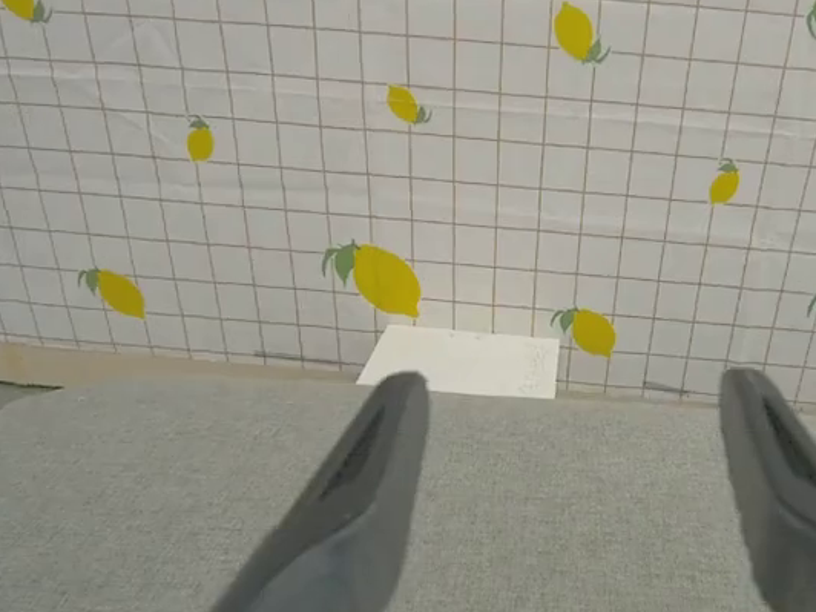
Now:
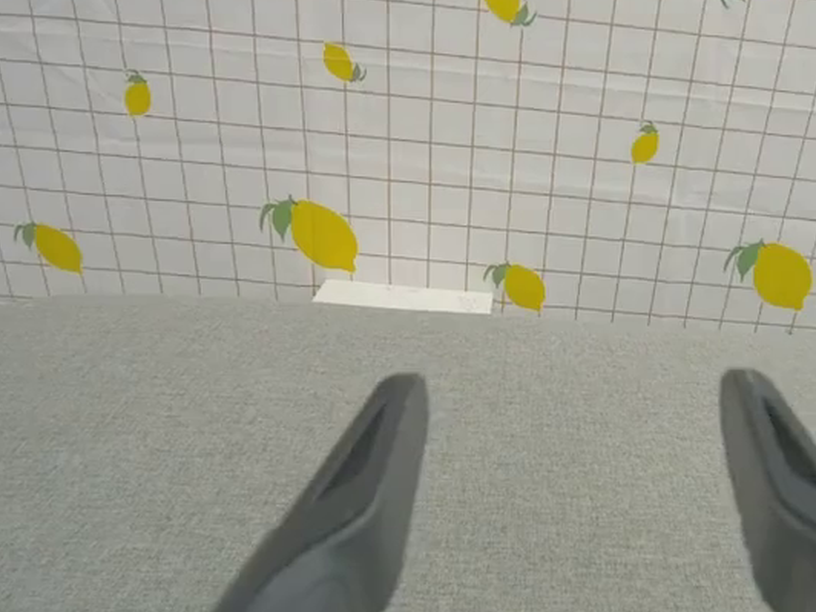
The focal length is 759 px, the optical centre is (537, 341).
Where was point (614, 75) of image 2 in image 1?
[692, 112]
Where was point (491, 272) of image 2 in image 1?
[559, 317]
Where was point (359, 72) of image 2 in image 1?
[424, 114]
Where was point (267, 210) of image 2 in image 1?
[329, 255]
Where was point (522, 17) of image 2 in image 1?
[594, 54]
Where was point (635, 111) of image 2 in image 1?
[714, 149]
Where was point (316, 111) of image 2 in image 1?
[380, 154]
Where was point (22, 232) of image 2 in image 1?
[85, 277]
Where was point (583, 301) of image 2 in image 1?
[655, 347]
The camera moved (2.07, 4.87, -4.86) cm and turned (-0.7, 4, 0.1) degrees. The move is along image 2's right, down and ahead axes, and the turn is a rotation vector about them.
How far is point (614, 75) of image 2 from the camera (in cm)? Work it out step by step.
In image 1: (692, 112)
Lens distortion: small
With the camera's turn undone = (692, 112) rotated by (0.7, -4, -0.1) degrees = (638, 104)
Parallax in y = 104 - 75 = 29 px
Pixels from centre = 104 - 341 = -237 px
Depth = (focal length × move down - pixels from centre × move ahead) / parallax = (759 × 4.87 - (-237) × (-4.86)) / 29 = (3696.33 - 1151.82) / 29 = 2544.51 / 29 = 87.7 cm
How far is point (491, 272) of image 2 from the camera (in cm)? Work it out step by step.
In image 1: (559, 317)
Lens distortion: small
With the camera's turn undone = (559, 317) rotated by (0.7, -4, -0.1) degrees = (506, 308)
Parallax in y = 308 - 272 = 36 px
Pixels from centre = 308 - 341 = -33 px
Depth = (focal length × move down - pixels from centre × move ahead) / parallax = (759 × 4.87 - (-33) × (-4.86)) / 36 = (3696.33 - 160.38) / 36 = 3535.95 / 36 = 98.2 cm
